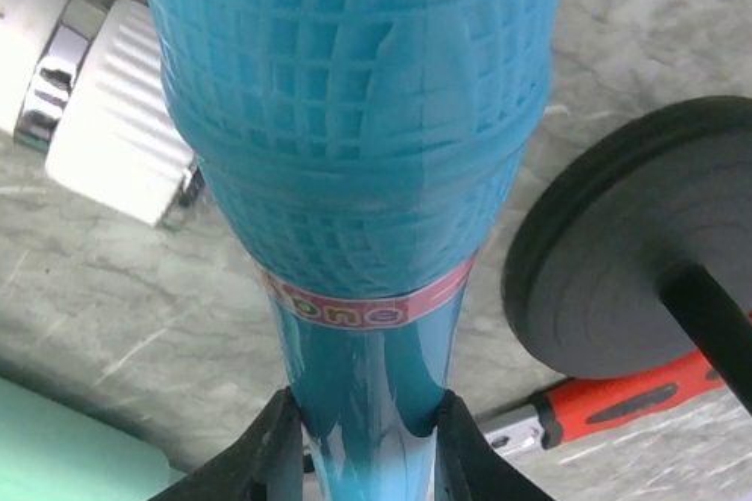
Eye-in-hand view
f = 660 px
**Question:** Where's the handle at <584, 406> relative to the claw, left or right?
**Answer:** right

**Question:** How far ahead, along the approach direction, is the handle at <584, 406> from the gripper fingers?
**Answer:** around 62 millimeters

